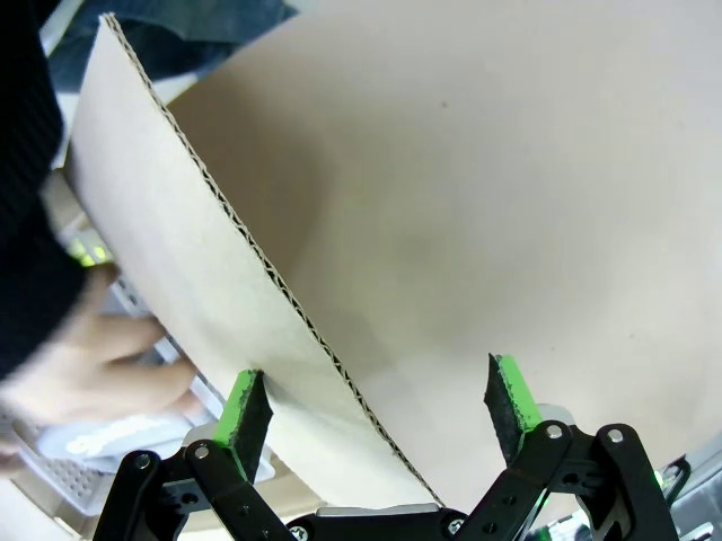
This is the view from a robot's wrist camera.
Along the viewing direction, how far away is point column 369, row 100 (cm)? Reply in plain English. Somewhere near 24.3cm.
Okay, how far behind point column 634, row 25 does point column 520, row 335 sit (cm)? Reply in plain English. 10.3cm, approximately.
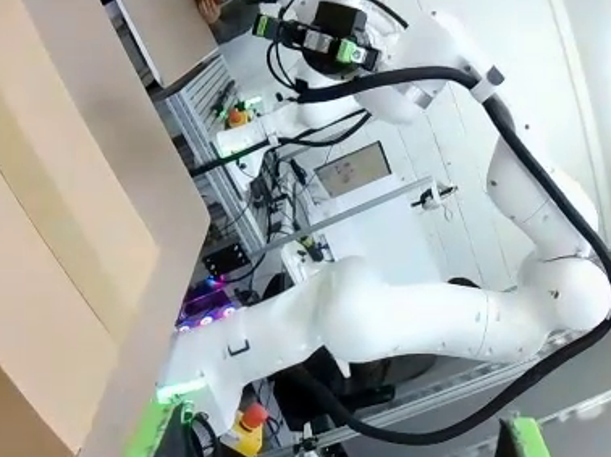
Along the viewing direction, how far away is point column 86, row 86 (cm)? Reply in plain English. Somewhere near 73.6cm.
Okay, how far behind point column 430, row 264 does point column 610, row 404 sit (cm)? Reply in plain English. 80.8cm, approximately.
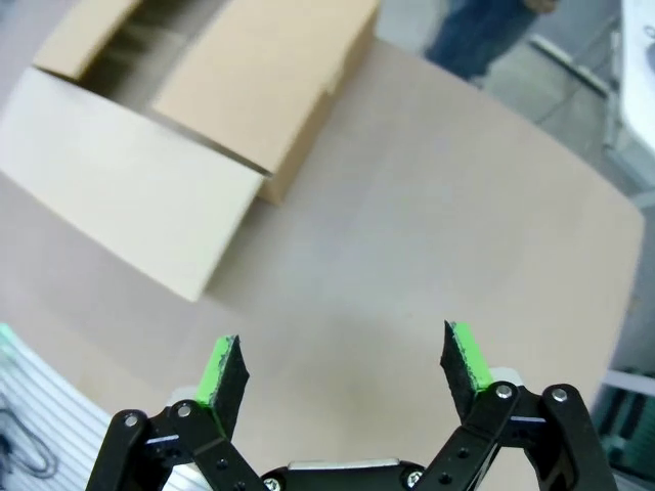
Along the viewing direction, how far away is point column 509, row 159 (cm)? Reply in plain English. Somewhere near 43.2cm.
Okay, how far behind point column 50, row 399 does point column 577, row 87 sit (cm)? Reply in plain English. 85.7cm, approximately.
